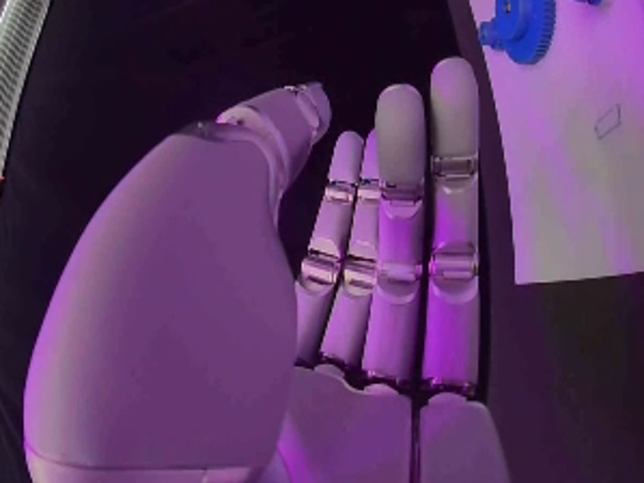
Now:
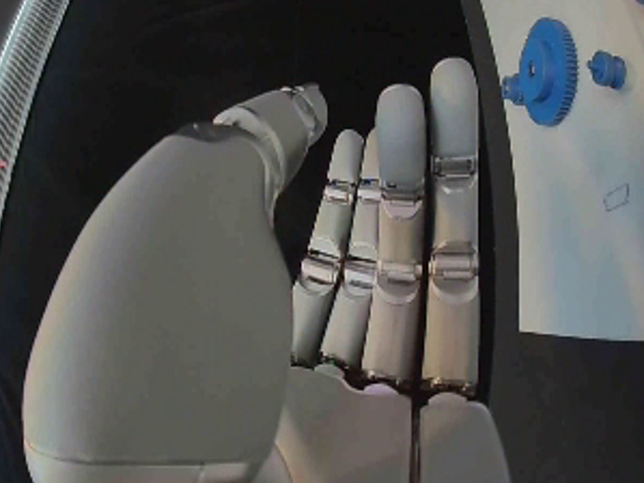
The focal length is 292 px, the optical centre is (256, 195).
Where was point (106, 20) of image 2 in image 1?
[85, 23]
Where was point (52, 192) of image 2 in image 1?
[40, 201]
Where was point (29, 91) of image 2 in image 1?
[12, 102]
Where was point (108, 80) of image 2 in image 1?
[90, 82]
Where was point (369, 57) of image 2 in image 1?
[349, 32]
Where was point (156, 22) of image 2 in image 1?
[134, 19]
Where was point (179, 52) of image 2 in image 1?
[159, 47]
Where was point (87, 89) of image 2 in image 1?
[69, 93]
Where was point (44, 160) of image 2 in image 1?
[30, 169]
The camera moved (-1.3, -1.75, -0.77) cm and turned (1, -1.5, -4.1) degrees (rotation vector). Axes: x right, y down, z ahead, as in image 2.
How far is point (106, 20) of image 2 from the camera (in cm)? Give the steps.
Same point in image 1: (85, 23)
Lens distortion: too large to triangulate
Depth ≈ 110.3 cm
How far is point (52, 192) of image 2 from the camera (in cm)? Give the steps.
Same point in image 1: (40, 201)
Lens distortion: too large to triangulate
Depth ≈ 98.5 cm
